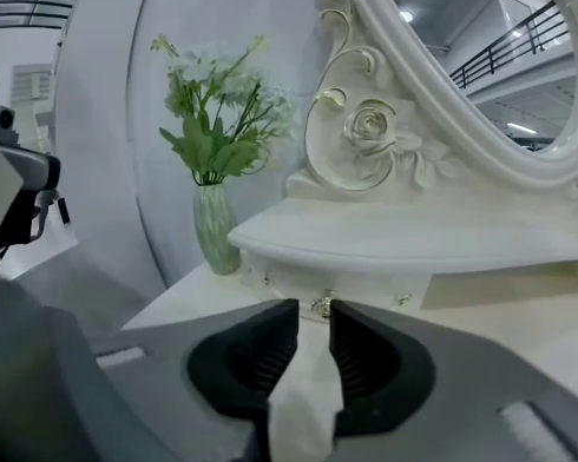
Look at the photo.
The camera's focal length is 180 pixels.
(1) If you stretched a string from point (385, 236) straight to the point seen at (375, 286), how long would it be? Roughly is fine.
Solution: About 0.04 metres
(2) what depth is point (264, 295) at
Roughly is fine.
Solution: About 0.20 metres
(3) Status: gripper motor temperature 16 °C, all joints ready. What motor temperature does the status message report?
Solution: The status message reports a gripper motor temperature of 16 °C.
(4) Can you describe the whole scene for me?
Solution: A gripper with black fingers is facing an ornate white vanity with a curved mirror frame. A pale green vase of white flowers and green leaves stands on it to the left. Black railings and ceiling lights of a larger indoor space show up in the mirror.
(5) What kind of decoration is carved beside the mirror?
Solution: There is a raised rose with leaves and curling scrolls with metallic-looking edges.
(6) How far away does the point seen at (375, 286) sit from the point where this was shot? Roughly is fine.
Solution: About 0.14 metres
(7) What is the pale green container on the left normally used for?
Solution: Holding flowers
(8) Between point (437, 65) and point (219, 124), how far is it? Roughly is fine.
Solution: About 0.27 metres
